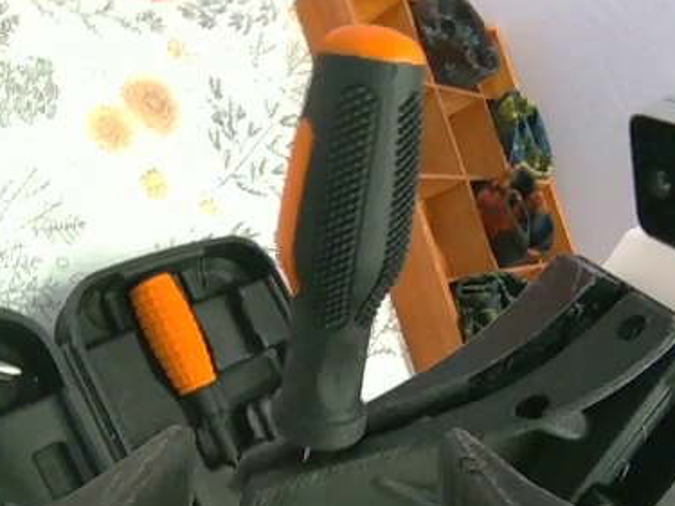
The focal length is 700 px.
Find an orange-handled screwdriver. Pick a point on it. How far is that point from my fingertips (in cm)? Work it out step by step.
Where the fingertips would meet: pixel (312, 441), depth ≈ 14.9 cm
Orange-handled screwdriver: pixel (164, 312), depth ≈ 36.0 cm
Forward = object depth - fingertip depth = 36.0 - 14.9 = 21.1 cm
Right of the fingertips ≈ -8.1 cm
Down from the fingertips ≈ -4.0 cm
Straight-line distance = √(forward² + right² + down²) = √(21.1² + (-8.1)² + (-4.0)²) = 23.0 cm
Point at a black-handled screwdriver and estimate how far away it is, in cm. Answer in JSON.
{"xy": [355, 159], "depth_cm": 14.2}
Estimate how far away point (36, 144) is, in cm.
36.6
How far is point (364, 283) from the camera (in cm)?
15.5
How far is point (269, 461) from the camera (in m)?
0.186
